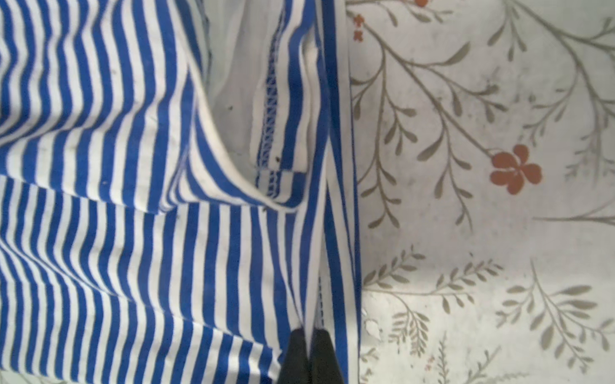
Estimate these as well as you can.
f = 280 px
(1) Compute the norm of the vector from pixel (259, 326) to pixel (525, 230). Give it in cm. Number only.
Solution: 12.0
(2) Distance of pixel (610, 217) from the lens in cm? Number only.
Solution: 10.9
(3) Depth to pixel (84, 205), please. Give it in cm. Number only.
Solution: 12.4
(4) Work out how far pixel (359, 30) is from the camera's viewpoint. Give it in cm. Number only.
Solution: 10.7
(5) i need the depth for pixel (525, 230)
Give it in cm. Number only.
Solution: 11.4
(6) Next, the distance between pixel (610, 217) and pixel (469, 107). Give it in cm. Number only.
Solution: 6.9
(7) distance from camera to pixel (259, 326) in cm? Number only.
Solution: 12.9
